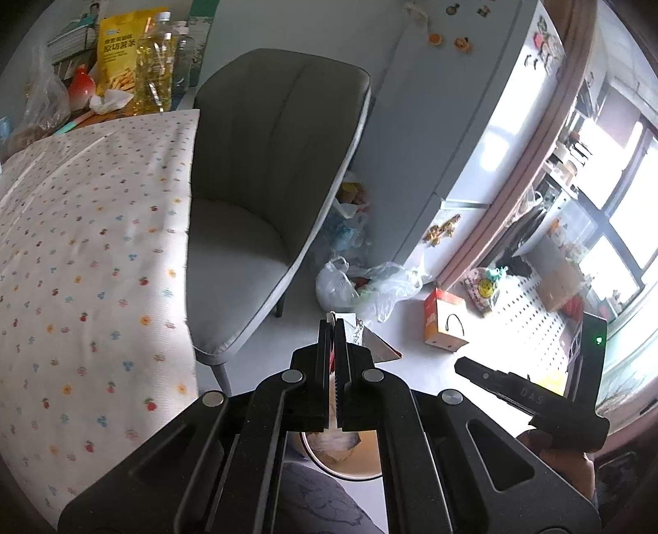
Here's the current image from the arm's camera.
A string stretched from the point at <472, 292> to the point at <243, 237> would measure 134 cm.
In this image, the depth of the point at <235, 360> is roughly 80 cm.
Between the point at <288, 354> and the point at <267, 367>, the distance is 10 cm.
